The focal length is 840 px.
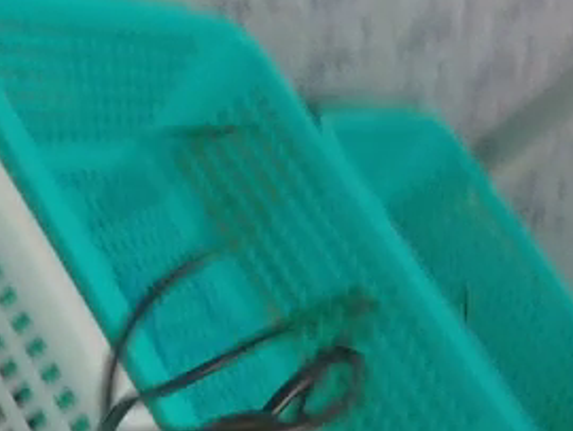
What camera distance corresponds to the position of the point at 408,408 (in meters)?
0.513

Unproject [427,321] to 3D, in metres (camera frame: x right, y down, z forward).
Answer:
(0.086, 0.064, 0.508)

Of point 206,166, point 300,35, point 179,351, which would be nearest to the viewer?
point 179,351

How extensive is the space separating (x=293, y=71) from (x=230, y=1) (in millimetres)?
101

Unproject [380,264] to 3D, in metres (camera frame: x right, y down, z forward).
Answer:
(0.058, 0.030, 0.518)

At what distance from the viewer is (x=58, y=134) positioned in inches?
19.16

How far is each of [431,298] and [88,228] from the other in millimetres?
212

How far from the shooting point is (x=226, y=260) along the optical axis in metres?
0.553

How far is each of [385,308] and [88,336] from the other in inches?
10.37

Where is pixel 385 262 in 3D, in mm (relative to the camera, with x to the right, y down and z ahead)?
(61, 29, 516)

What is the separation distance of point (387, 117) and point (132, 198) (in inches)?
9.09

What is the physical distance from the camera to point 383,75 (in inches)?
27.04

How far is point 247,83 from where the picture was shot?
54.6 centimetres

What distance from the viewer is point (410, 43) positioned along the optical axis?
66.4cm

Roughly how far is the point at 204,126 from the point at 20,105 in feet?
0.477

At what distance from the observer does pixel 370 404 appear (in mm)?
520

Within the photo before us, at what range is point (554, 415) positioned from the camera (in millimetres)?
733

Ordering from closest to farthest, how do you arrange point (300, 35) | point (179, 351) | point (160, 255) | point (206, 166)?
point (179, 351), point (160, 255), point (206, 166), point (300, 35)

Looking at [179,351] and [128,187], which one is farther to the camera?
[128,187]

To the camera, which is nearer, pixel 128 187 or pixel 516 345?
pixel 128 187

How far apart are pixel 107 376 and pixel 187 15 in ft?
0.918

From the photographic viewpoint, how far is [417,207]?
0.773m

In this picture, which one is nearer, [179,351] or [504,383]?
[179,351]
